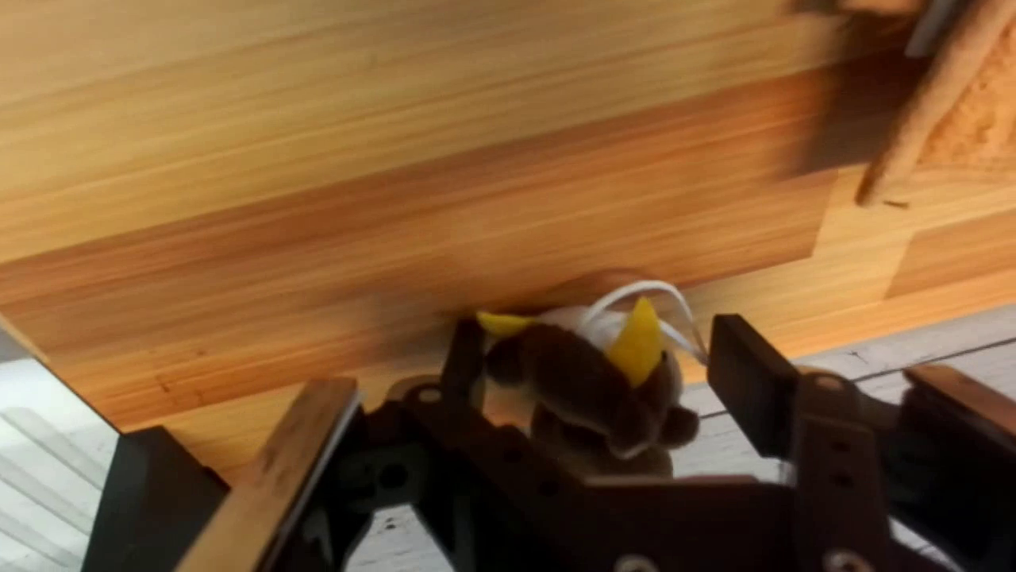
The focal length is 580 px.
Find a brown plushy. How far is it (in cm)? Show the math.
Position in the image: (601, 418)
Opposite edges: (575, 455), (602, 353)
Span in the image = √((602 − 575)² + (455 − 353)²) = 106 px
Physical span ≈ 2.7 cm
Distance from the camera = focal length × physical span ÷ span in the image = 580 × 2.7 ÷ 106 = 14.8 cm
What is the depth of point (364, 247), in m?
0.137
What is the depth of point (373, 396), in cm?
17.2
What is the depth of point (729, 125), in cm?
13.1
